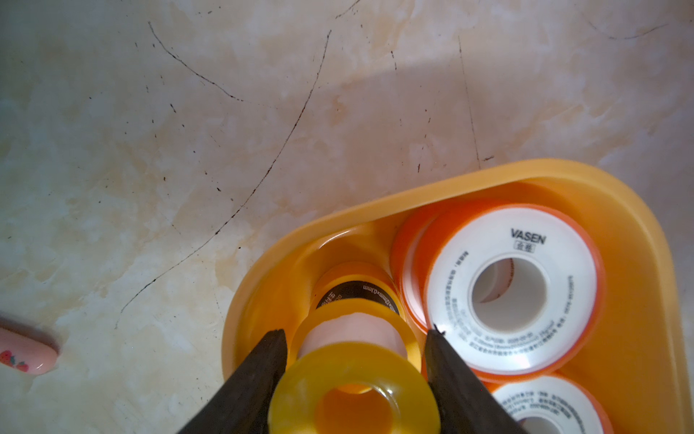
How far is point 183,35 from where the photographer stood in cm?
13.1

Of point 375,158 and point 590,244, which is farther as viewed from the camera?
point 375,158

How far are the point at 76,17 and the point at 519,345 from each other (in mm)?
267

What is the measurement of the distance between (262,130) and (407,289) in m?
0.113

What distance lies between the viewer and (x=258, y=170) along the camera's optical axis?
14.0cm

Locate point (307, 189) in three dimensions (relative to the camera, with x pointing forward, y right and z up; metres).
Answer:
(0.141, -0.024, 0.011)

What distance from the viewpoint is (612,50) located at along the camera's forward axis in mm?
134

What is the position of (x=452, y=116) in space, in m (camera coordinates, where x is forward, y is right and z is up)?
(0.137, 0.059, 0.049)

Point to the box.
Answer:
[375,214]

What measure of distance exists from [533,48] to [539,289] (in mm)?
121

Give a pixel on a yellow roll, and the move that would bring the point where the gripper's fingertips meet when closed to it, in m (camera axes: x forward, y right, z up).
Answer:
(349, 362), offset (-0.028, 0.000, 0.011)

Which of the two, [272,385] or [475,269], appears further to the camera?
[475,269]

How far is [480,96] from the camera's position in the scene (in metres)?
0.136

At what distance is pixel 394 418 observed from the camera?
68 millimetres

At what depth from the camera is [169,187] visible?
0.140 meters

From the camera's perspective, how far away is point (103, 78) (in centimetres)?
13.3

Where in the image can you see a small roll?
[356, 292]

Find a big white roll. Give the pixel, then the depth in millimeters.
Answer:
(454, 285), 100 millimeters

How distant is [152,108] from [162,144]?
0.062 ft

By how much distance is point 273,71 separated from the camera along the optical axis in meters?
0.134

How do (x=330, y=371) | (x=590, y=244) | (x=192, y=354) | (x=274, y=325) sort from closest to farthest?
1. (x=330, y=371)
2. (x=590, y=244)
3. (x=274, y=325)
4. (x=192, y=354)
